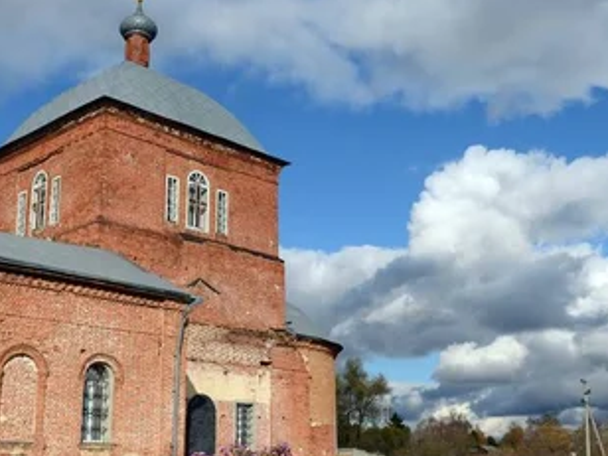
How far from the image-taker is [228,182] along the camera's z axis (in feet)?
85.3

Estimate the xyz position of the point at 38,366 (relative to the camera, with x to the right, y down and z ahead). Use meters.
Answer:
(-5.59, 2.91, 18.20)

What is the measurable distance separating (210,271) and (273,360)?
10.2 ft

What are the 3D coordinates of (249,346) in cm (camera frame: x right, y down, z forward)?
(-150, 328, 2392)

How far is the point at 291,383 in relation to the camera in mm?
24822

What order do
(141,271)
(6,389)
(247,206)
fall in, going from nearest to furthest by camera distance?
(6,389), (141,271), (247,206)

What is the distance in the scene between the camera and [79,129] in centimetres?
2391

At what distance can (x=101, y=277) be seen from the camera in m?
19.4

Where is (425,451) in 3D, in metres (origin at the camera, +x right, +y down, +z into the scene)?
(10.59, 19.48, 75.19)

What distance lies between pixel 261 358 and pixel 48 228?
6985 millimetres

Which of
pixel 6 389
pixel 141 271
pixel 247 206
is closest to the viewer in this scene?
pixel 6 389

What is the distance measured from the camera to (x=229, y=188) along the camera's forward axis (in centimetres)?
2600

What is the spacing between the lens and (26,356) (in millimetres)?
18067

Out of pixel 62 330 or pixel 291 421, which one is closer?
pixel 62 330

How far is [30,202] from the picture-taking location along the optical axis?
25.2 meters

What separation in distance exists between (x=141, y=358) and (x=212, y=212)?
6.38 metres

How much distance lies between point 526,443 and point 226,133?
24.3m

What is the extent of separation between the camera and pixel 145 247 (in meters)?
23.0

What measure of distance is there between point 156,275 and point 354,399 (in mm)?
56083

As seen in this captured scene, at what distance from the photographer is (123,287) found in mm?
19848

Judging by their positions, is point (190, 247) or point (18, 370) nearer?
point (18, 370)

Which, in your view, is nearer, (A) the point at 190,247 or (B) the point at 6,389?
(B) the point at 6,389

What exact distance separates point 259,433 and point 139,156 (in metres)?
8.23
